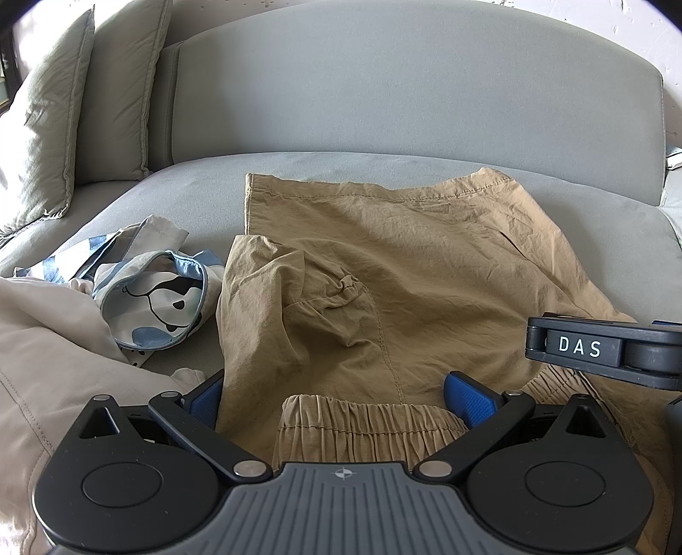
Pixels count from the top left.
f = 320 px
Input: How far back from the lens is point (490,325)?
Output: Approximately 16.2 centimeters.
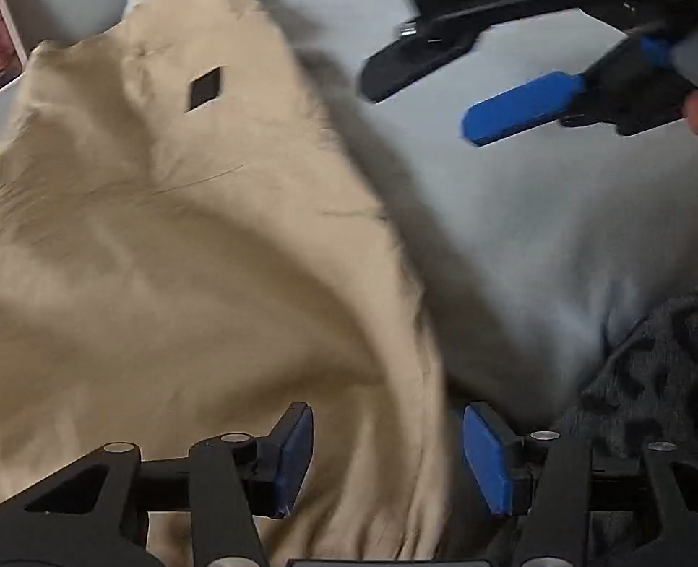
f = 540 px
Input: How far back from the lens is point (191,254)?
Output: Approximately 27.6 centimeters.
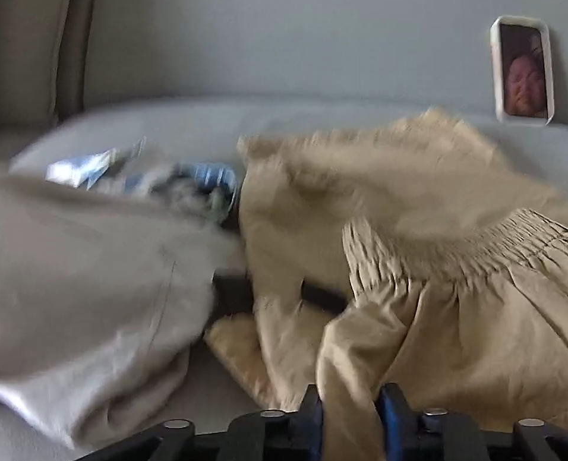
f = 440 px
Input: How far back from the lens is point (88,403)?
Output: Approximately 16.1 centimeters.
